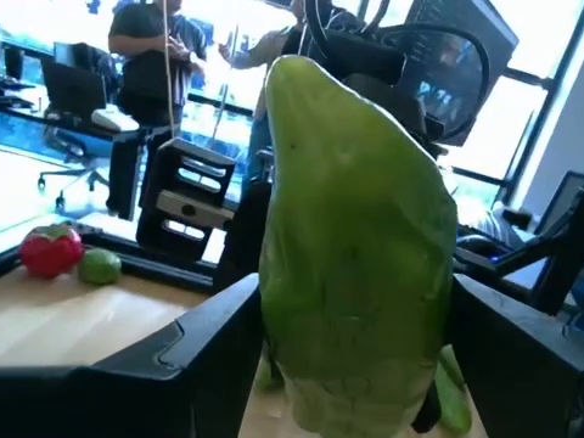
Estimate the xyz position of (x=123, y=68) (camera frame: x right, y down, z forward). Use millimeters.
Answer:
(-940, -844, 2291)

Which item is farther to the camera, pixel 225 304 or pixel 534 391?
pixel 225 304

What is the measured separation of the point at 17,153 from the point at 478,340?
171.44 inches

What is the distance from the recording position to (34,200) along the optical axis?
9.878ft

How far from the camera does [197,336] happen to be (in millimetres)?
72

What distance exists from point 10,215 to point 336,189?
10.498 ft

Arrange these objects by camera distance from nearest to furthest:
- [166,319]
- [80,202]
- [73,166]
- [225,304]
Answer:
[225,304], [166,319], [80,202], [73,166]

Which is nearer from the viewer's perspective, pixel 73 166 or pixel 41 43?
pixel 41 43

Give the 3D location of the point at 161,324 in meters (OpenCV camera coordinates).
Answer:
(-0.166, 0.135, 0.516)

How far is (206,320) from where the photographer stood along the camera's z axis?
7.9 cm

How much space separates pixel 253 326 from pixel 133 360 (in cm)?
2.5

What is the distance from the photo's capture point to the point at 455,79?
41.73 inches

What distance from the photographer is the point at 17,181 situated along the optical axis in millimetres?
3236

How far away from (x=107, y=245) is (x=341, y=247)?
0.65m

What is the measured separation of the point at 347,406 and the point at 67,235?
1.833ft

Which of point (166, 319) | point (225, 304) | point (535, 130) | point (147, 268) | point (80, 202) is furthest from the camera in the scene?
point (80, 202)

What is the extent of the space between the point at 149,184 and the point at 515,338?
0.552ft

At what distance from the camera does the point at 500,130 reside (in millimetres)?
2970

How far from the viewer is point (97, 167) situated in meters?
3.48

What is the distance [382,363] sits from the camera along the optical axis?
91 millimetres

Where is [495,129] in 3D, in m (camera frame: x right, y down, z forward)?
(1.606, -0.705, 2.979)

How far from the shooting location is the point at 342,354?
9.0cm

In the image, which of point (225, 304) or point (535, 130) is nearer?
point (225, 304)
